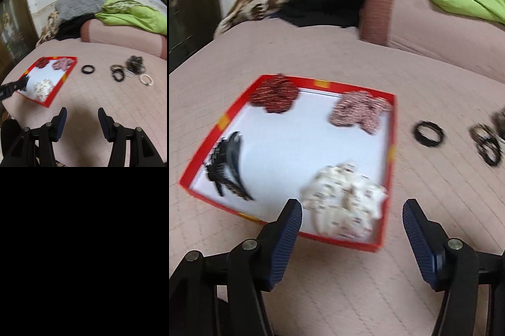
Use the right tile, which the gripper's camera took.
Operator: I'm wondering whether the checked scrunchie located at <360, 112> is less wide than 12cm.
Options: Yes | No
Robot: Yes
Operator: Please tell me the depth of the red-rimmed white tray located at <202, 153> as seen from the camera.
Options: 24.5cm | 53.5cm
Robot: 24.5cm
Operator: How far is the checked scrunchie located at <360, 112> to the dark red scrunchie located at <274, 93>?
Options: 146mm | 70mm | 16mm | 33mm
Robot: 146mm
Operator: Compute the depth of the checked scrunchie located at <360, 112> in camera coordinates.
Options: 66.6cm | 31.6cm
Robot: 31.6cm
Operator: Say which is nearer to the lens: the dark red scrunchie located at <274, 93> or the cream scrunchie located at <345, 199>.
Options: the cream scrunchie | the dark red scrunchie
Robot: the cream scrunchie
